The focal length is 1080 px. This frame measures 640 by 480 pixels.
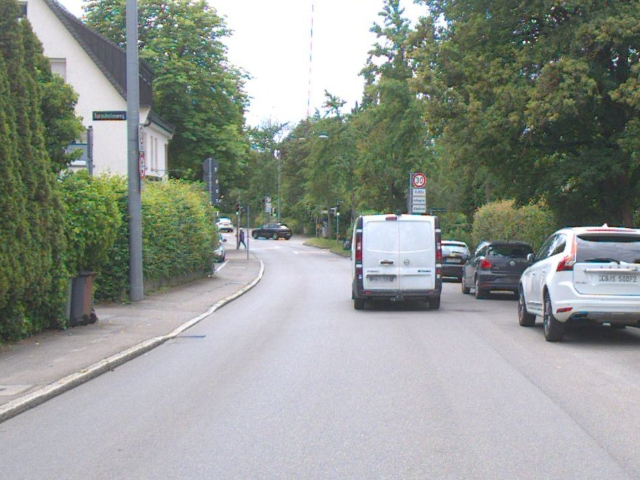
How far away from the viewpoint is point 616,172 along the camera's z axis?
2656 cm

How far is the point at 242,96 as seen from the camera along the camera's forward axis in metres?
63.1

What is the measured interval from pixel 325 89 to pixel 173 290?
148ft

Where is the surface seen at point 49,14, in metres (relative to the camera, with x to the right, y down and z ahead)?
(-11.01, -8.81, 45.65)

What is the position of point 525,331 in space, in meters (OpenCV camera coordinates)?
(3.31, 1.41, 17.17)

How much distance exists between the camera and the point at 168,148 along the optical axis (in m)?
62.5

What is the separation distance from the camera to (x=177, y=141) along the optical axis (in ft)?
205

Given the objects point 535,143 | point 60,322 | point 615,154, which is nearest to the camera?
point 60,322

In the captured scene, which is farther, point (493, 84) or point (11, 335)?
point (493, 84)

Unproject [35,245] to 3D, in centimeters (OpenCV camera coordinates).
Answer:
(-415, 7, 1637)

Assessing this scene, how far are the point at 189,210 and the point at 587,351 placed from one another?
2033 cm

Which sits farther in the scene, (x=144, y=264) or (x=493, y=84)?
(x=493, y=84)

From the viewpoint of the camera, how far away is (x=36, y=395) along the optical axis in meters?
10.9

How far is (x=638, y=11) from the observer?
25.6 m

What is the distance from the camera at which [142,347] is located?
51.3 ft

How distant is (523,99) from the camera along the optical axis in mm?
26834

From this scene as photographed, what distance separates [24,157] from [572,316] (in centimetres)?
843

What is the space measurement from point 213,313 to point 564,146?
11.5 metres

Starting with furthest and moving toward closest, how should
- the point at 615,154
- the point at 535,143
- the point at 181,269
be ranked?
the point at 181,269 → the point at 535,143 → the point at 615,154

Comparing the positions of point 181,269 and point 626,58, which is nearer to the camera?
point 626,58

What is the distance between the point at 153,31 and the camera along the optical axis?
6217 centimetres

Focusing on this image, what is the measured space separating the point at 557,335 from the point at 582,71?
35.0 ft

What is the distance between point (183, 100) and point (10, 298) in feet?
145
